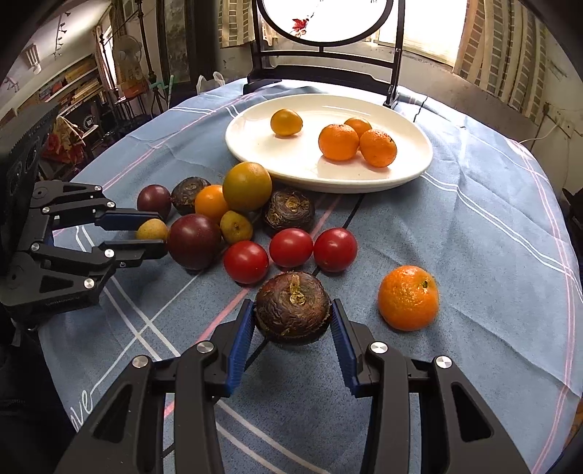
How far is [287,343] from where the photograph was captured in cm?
10.9

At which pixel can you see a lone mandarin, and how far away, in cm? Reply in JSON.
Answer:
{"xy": [408, 298], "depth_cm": 11.7}

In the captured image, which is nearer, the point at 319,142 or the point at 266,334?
the point at 266,334

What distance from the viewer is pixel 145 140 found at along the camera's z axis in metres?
0.330

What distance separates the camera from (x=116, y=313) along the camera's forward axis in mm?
137

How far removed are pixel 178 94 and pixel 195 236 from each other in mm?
1867

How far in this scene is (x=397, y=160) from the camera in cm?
23.4

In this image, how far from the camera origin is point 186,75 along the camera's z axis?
1.147 m

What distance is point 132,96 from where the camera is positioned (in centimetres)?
172.6

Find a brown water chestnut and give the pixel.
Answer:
(293, 307)

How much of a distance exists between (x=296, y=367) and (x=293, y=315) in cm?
4.1

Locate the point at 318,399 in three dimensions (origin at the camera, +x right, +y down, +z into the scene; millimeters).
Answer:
(15, 88, 108)

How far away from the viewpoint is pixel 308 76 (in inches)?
16.33

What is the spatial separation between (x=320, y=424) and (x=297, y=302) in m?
0.076

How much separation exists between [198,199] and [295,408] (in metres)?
0.172

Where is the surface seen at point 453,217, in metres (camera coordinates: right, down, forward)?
(0.165, -0.031, 0.187)

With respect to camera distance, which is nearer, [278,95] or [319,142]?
[319,142]

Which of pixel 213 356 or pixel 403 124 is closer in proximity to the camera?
pixel 213 356

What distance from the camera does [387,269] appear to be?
161 millimetres
